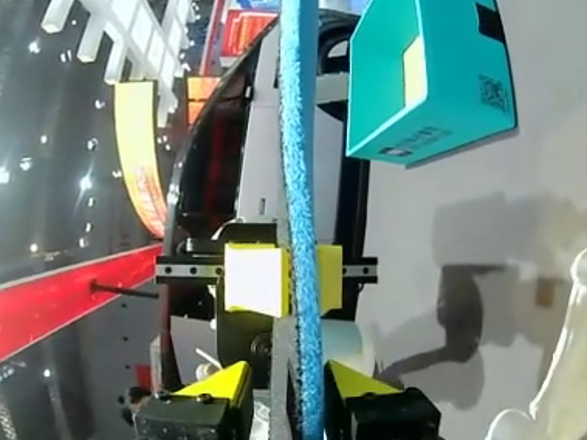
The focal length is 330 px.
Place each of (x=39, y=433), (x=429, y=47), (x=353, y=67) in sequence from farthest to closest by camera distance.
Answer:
(x=39, y=433)
(x=353, y=67)
(x=429, y=47)

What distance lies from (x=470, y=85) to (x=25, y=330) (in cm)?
613.5

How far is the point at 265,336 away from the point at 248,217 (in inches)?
95.34

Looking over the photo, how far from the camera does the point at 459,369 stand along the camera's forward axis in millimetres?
410

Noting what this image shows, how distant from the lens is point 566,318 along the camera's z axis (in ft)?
0.765

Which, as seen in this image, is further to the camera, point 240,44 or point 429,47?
point 240,44

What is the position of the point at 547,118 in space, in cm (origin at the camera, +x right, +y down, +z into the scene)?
(29.0, -12.3, 28.1)

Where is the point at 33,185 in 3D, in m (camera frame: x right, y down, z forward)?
(-4.338, -0.684, 4.228)

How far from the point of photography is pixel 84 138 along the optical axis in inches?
204.81

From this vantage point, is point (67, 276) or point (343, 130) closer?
point (343, 130)

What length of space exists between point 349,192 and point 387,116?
2.034 metres

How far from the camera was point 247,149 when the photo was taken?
2.582 meters

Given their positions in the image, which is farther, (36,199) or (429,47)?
(36,199)

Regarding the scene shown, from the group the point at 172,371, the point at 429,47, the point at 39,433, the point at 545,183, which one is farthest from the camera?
the point at 39,433

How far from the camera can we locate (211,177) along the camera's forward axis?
2.639m

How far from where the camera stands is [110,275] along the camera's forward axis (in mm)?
5757

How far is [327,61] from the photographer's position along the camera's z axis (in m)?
2.654

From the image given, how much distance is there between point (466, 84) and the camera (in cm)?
32.8

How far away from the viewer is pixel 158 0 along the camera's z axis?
5.722 metres

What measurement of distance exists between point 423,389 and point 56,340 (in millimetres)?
6543

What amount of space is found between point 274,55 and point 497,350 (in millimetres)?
2810

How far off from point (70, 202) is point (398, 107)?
6151mm

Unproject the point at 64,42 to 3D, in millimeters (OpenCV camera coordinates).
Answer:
(-4078, -3319, 4226)
